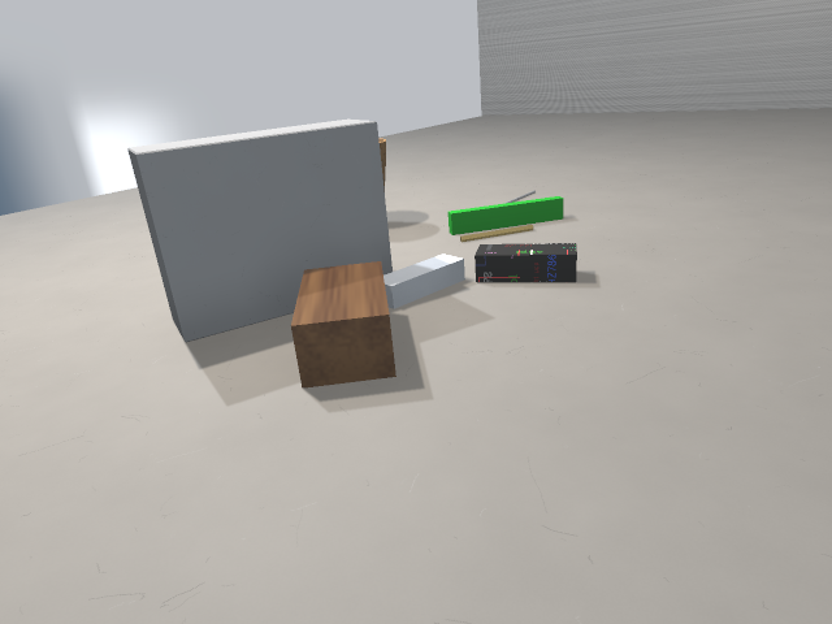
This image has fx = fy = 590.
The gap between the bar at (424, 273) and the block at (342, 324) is 0.6 centimeters.
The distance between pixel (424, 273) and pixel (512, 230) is 16.1 centimeters.
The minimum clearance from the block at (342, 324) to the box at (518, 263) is 7.6 centimeters.
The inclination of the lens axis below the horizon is 23 deg.
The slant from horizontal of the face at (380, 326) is 90 deg.
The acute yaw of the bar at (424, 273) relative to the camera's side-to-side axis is 42 deg.
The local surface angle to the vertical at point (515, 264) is 0 deg.
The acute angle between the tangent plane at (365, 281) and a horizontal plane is 0 deg.
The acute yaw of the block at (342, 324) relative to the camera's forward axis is 4 deg.
